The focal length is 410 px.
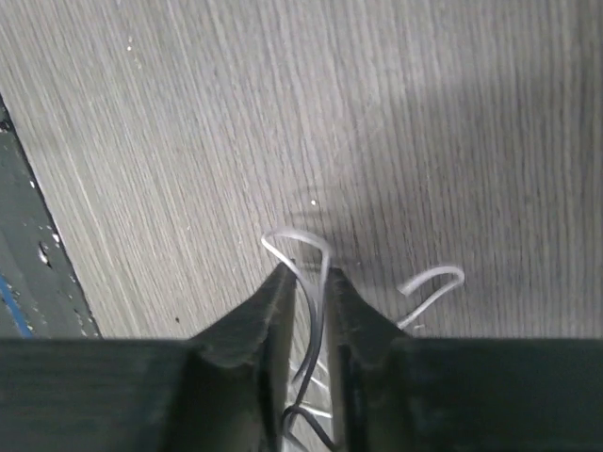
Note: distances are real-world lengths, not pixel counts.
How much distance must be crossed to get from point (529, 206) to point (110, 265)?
186 millimetres

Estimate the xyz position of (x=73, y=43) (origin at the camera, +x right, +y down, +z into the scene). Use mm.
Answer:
(-91, -73, 165)

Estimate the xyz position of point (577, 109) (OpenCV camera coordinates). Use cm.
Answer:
(7.6, -3.2, 10.9)

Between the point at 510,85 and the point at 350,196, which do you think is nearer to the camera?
the point at 510,85

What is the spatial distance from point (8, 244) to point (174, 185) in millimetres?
125

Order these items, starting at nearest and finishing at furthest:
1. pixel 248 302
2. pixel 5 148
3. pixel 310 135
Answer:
pixel 248 302 → pixel 310 135 → pixel 5 148

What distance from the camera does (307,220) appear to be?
15.4 centimetres

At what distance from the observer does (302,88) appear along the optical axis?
136 mm

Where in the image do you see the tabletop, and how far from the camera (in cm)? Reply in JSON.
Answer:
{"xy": [499, 122], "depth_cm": 11.8}

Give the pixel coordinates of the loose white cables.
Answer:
(297, 247)

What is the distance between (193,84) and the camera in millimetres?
151

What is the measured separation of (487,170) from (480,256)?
2.9 centimetres

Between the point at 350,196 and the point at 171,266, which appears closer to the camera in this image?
the point at 350,196

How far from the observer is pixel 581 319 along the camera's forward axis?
0.129 m

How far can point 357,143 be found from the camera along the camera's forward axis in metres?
0.136

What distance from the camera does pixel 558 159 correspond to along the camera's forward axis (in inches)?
4.52

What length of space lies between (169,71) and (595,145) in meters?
0.143

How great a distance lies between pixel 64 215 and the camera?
20.4 centimetres

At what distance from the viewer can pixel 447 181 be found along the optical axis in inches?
5.09
